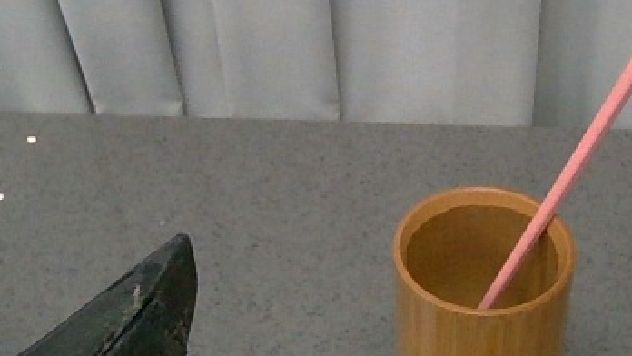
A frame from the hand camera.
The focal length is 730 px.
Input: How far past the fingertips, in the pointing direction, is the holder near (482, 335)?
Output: 5.0 inches along the approach axis.
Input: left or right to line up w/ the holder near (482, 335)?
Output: Hmm, right.
